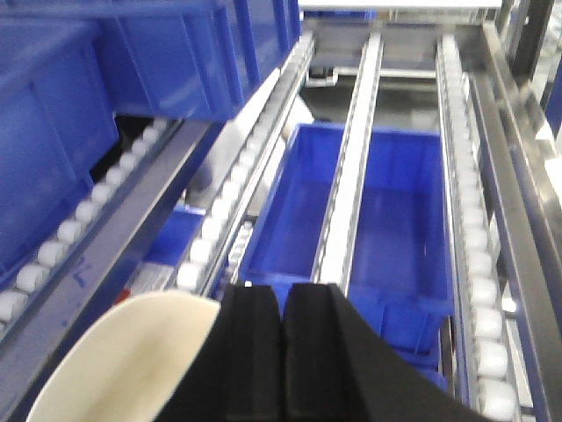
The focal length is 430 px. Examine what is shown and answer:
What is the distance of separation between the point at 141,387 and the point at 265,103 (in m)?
0.529

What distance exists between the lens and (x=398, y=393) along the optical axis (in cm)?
7.1

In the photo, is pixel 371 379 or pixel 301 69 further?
pixel 301 69

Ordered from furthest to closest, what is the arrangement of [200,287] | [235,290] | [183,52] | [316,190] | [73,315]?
[316,190], [183,52], [200,287], [73,315], [235,290]

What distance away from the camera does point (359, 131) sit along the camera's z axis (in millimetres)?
654

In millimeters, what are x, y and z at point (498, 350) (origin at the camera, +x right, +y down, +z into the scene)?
(185, 131, 383)

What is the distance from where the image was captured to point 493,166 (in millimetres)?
585

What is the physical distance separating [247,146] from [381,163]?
1.487 ft

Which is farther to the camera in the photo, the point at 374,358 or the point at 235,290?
the point at 235,290

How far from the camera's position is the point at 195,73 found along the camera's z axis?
60.4 centimetres

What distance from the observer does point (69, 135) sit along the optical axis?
0.558 m

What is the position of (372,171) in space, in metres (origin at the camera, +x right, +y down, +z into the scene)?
(0.210, -0.064, 1.037)

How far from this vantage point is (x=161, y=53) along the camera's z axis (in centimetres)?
59.2

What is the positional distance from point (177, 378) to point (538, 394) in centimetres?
29.2

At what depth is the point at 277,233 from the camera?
0.922m

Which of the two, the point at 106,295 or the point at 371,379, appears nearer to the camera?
the point at 371,379

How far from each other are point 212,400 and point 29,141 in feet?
1.683

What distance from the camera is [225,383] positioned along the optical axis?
0.077m

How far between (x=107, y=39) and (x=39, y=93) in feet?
0.451

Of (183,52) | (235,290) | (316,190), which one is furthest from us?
(316,190)

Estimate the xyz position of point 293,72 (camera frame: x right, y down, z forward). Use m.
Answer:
(0.018, -0.241, 0.835)

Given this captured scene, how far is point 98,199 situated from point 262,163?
230 mm

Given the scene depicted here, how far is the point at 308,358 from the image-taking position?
0.087m
